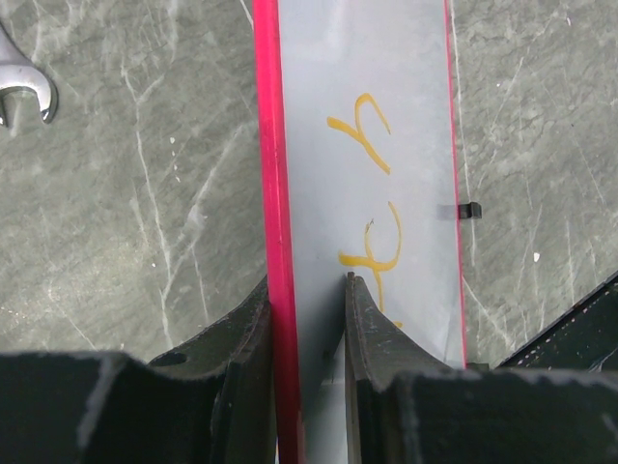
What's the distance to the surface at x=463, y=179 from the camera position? 40 cm.
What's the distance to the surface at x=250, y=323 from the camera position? 10 cm.
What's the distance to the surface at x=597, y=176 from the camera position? 45 cm.
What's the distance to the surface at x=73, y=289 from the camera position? 30 cm.
